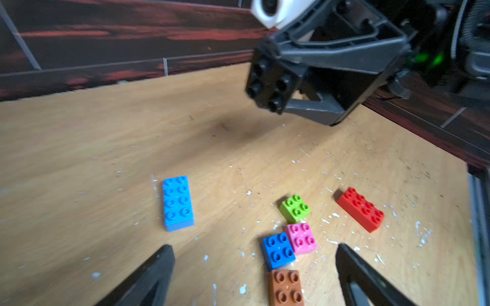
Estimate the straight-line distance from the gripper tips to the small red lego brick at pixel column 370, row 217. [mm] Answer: Roughly 251 mm.
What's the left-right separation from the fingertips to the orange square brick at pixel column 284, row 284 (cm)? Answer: 3.7 cm to the right, more or less.
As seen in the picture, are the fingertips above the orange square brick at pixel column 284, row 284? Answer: Yes.
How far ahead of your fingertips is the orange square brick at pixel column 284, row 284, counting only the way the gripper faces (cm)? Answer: I'd say 4.3 cm.
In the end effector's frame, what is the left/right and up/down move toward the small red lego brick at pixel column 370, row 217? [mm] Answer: Move the gripper 183 mm to the right and 111 mm down.
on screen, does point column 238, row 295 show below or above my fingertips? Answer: Point column 238, row 295 appears below the fingertips in the photo.
